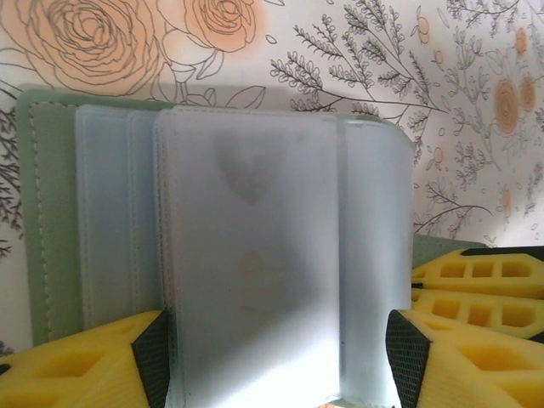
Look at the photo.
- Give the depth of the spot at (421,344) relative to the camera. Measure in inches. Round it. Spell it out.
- three inches
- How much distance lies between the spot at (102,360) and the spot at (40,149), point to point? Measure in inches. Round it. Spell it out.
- two inches
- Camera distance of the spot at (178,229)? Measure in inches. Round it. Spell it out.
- four inches
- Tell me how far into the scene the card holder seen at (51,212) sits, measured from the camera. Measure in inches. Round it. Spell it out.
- three inches
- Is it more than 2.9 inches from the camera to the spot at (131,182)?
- yes
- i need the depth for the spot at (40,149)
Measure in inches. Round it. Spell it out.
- three inches
